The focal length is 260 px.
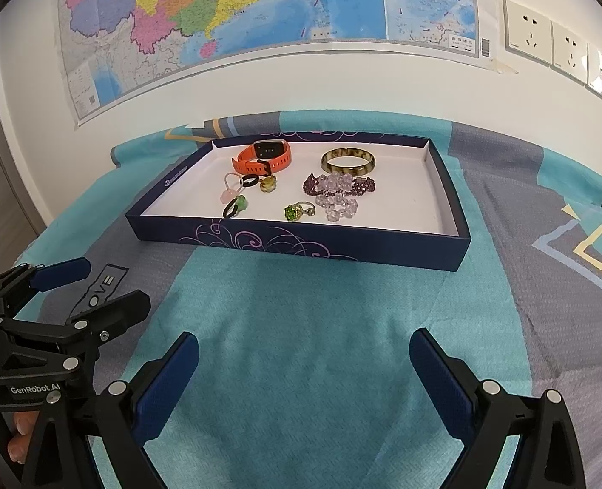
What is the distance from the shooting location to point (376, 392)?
0.366ft

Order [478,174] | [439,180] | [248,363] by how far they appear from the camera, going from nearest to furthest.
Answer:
[248,363]
[439,180]
[478,174]

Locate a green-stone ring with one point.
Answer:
(296, 211)

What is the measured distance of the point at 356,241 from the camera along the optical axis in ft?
0.547

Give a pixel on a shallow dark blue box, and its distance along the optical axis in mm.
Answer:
(300, 246), 183 mm

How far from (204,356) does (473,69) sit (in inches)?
17.57

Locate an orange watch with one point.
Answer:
(263,155)

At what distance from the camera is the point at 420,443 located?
0.086 meters

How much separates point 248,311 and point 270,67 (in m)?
0.357

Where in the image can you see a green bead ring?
(234, 206)

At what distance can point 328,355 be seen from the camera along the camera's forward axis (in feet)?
0.431

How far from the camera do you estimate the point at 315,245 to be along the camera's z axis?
0.179m

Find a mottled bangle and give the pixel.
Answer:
(347, 161)

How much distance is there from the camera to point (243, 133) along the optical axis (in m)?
0.391

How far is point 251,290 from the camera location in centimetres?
17.1

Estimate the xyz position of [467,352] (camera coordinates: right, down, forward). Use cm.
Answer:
(9.5, 6.0, 11.7)

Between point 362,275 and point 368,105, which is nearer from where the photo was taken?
point 362,275

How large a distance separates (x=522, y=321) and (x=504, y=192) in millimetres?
169

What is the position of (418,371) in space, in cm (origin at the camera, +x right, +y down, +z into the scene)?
(5.2, 5.5, 9.6)

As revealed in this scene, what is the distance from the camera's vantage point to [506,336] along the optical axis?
11.7cm

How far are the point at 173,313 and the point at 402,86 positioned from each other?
1.255ft

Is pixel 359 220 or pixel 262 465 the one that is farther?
pixel 359 220
